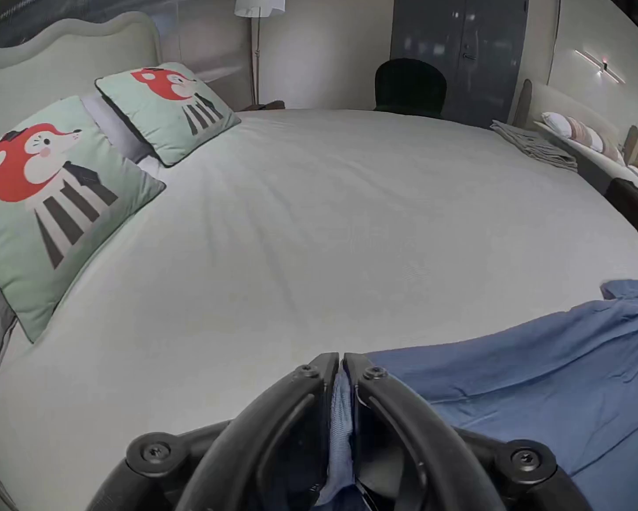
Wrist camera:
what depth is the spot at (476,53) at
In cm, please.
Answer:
roughly 158.7 cm
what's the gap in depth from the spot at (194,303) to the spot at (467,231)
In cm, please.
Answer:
roughly 7.4 cm
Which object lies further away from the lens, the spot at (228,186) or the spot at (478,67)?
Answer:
the spot at (478,67)
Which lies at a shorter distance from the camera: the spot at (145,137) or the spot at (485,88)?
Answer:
the spot at (145,137)
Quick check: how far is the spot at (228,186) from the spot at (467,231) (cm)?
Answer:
roughly 43.6 cm
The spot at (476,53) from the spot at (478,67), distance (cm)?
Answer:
roughly 14.7 cm
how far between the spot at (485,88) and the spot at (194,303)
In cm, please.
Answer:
roughly 302.3 cm
